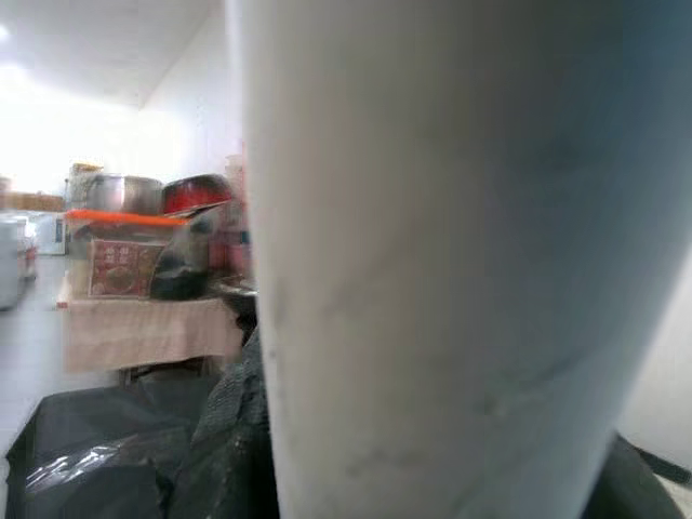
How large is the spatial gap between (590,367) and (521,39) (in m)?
0.045

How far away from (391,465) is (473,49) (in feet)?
0.169

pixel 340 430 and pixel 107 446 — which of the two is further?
pixel 107 446

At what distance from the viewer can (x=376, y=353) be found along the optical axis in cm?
5.6

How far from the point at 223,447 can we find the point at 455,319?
37mm

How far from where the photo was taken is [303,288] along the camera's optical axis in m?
0.060

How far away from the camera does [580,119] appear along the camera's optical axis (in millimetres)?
52

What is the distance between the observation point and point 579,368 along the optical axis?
6.1cm

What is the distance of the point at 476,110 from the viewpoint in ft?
0.165

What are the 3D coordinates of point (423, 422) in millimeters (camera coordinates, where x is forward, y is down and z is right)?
(56, 21, 9)

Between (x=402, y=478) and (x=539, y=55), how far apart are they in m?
0.054

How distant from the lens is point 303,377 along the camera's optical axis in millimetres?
60

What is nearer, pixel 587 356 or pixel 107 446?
pixel 587 356

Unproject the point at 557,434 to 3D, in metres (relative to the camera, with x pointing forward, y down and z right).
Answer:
(0.060, 0.024, 0.028)

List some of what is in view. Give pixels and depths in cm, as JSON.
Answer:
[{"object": "white tube", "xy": [454, 260], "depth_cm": 5.4}]

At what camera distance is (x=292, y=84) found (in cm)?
5.5

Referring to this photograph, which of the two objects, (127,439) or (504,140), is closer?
(504,140)

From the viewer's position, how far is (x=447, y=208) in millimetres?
53
